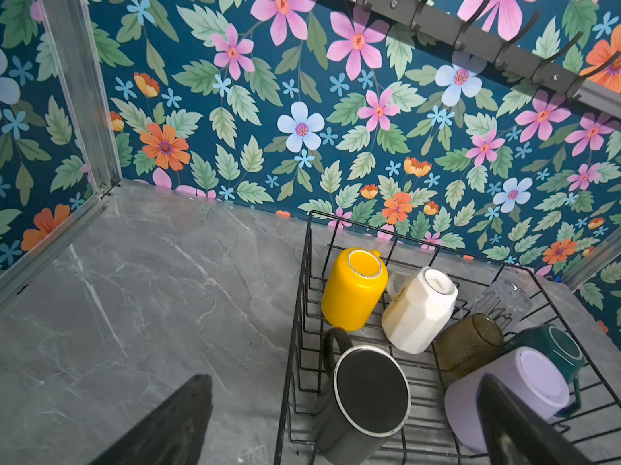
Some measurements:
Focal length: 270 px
<question>Is the dark green mug at 544,338's center x pixel coordinate less than the white mug at 418,312's?</question>
<answer>no</answer>
<question>Treated as a south-up map, would the yellow mug at 356,282 lie to the south of the black mug at 364,400?</question>
<answer>yes</answer>
<question>Pushing a blind up over this picture from the bottom, which disappears first: the yellow mug at 356,282 or the lilac tumbler?</question>
<answer>the lilac tumbler</answer>
<question>Which thirds line could the lilac tumbler reach without crossing the centre of the frame: left or right?</question>
<answer>right</answer>
<question>Scanning the photo bottom row first and moving up, which gets encountered later, the black mug at 364,400 or the white mug at 418,312?</question>
<answer>the white mug</answer>
<question>If the lilac tumbler and the black mug at 364,400 were packed in a box in reverse order from how the photo shows them, which side would the lilac tumbler be on, right or left?</question>
<answer>left</answer>
